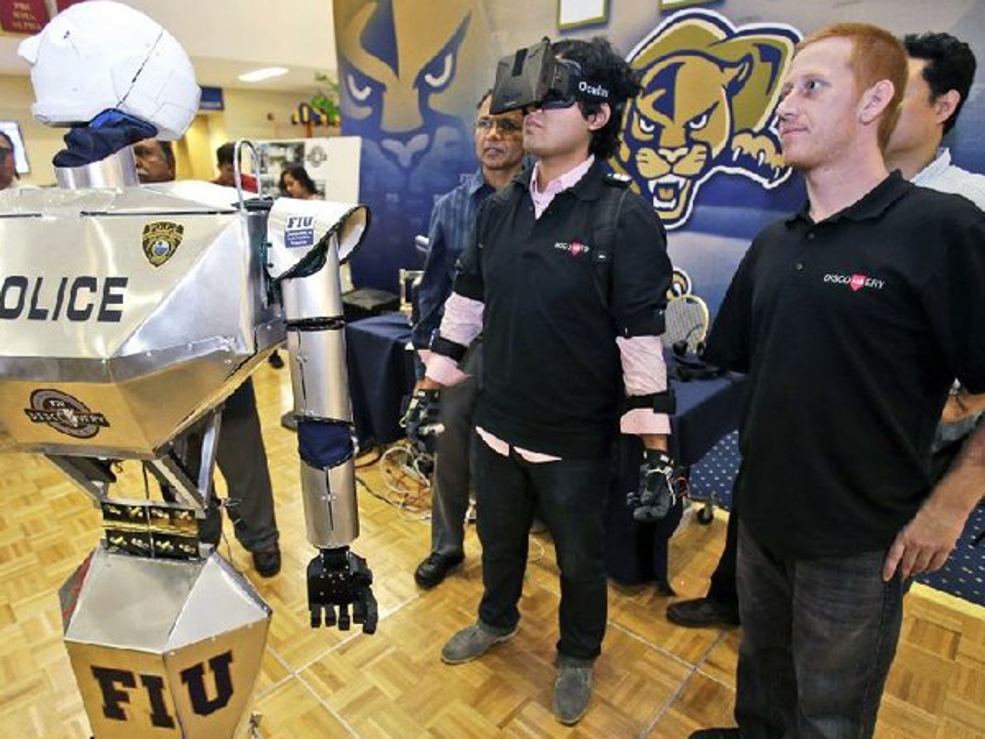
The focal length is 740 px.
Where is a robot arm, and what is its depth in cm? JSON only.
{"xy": [324, 399], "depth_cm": 139.8}
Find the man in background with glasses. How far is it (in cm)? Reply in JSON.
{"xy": [427, 321], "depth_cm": 263.4}
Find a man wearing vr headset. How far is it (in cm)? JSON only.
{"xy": [560, 350], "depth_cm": 178.5}
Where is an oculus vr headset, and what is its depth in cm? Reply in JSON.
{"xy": [542, 82], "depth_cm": 163.2}
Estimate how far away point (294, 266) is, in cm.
126.9
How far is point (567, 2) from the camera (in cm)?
349.9
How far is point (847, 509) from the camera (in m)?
1.398
